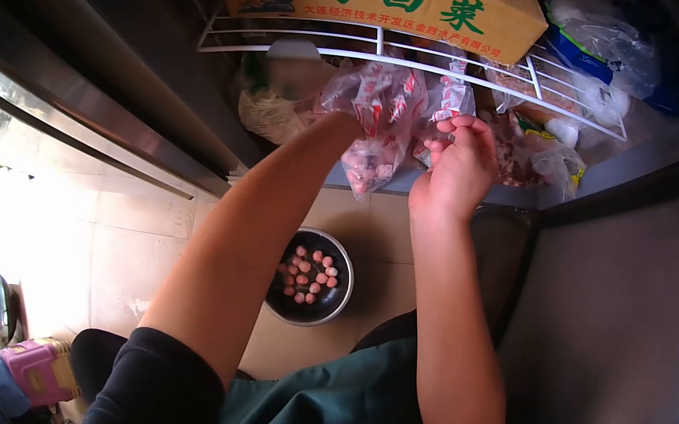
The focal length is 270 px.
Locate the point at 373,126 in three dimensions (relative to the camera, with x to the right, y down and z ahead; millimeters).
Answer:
(50, -127, 386)

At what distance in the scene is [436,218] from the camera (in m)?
0.23

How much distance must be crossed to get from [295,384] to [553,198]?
23.66 inches

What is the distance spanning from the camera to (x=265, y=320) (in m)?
0.64

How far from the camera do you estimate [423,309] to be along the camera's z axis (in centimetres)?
24.3

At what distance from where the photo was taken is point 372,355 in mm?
317

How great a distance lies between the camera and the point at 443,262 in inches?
8.88

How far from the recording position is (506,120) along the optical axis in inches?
17.99

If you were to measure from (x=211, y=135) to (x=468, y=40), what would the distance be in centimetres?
35.6

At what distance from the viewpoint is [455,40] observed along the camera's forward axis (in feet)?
0.80

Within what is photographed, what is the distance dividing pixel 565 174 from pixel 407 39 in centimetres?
38.5

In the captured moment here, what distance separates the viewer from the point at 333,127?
33.7cm

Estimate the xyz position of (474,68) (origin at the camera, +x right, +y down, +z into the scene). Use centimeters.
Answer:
(30.9, -32.6, 49.5)

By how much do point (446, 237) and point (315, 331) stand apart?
540mm

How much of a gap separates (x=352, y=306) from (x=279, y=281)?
204 mm

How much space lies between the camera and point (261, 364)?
62.9 cm

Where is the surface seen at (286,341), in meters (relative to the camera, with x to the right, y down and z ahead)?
(-0.133, 0.332, 0.629)
